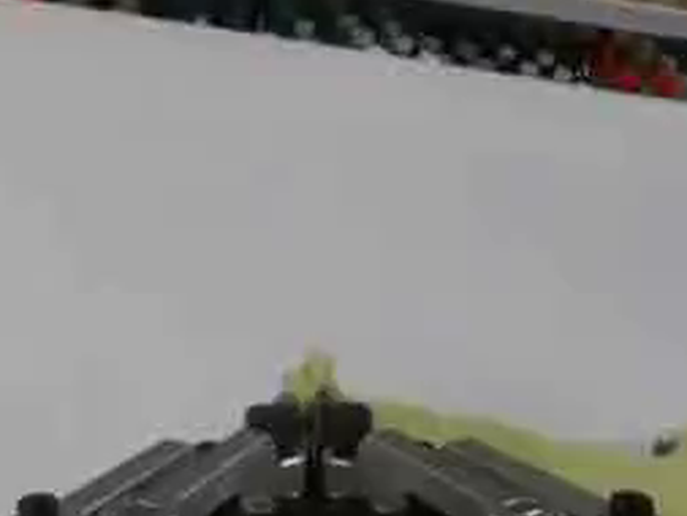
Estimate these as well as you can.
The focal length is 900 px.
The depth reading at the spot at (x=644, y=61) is one hundred fifty-four centimetres.
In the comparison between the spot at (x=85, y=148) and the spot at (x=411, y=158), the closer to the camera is the spot at (x=85, y=148).
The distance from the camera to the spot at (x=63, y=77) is fifty centimetres.
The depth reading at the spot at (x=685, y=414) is forty-one centimetres.
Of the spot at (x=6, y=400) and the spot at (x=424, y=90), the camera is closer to the spot at (x=6, y=400).
